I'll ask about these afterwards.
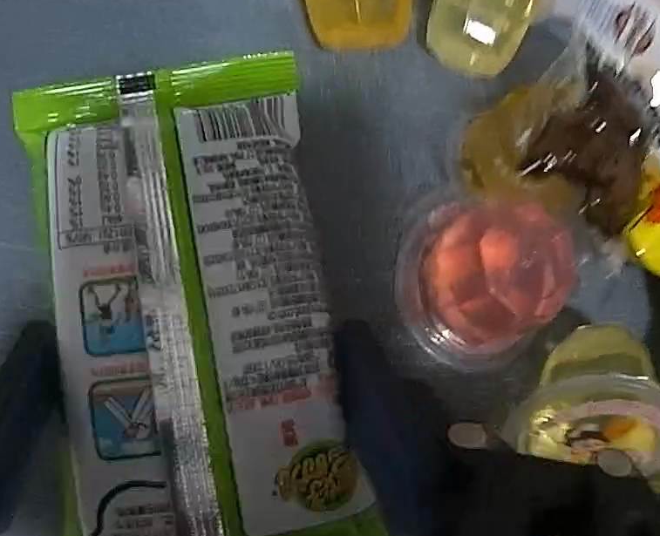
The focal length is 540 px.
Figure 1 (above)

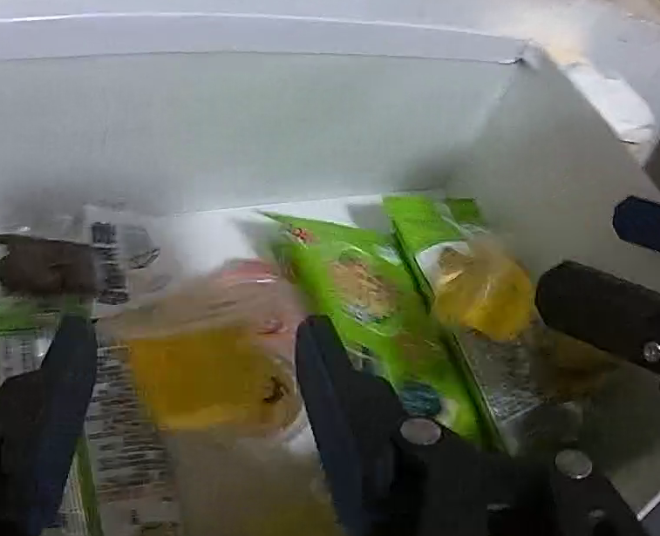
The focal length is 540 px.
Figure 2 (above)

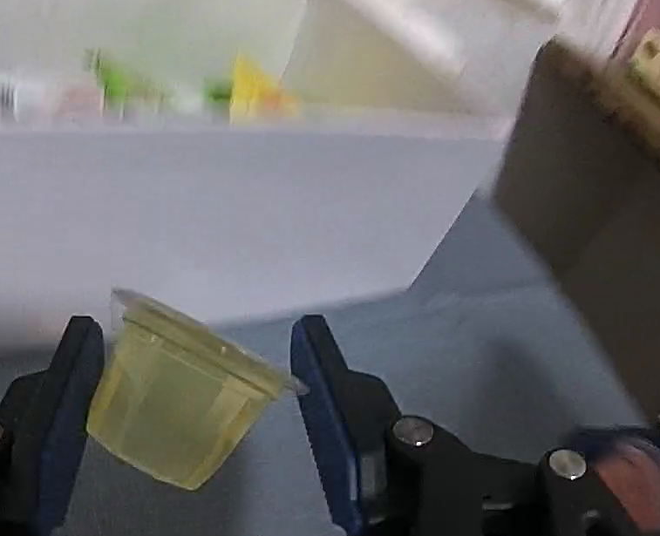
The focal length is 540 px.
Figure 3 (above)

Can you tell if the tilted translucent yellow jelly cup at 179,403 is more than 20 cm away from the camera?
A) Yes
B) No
B
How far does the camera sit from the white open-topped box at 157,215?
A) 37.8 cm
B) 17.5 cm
B
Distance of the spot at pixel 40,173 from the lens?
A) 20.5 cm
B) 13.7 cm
B
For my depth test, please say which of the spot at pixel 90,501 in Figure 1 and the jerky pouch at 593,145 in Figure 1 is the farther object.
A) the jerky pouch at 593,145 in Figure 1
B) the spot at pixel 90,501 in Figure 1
A
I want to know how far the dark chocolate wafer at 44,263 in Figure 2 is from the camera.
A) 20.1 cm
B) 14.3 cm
A
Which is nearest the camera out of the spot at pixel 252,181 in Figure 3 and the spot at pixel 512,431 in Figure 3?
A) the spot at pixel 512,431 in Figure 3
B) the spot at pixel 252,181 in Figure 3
B
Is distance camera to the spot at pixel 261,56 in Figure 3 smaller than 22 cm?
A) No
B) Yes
A
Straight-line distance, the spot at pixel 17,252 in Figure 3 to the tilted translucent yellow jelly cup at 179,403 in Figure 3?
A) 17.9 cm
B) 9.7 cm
B
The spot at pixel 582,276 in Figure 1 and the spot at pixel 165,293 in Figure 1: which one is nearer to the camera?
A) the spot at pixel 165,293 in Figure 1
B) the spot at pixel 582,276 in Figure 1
A
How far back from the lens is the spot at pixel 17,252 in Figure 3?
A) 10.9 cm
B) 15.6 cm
B
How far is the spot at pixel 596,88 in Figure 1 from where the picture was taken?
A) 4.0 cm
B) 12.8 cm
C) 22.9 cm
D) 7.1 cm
B
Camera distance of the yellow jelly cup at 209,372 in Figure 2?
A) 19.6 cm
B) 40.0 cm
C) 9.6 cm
A
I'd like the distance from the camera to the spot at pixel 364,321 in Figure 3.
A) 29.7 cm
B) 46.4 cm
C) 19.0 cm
A
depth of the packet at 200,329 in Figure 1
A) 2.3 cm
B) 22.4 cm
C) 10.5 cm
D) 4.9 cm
C
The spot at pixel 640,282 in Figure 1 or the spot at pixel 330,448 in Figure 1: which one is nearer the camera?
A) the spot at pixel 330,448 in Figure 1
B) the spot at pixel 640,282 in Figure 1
A
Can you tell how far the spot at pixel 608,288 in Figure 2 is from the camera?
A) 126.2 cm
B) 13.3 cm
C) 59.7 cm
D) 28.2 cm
B
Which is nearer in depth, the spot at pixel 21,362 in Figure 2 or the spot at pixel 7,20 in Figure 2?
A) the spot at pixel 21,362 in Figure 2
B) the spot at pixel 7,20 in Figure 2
B
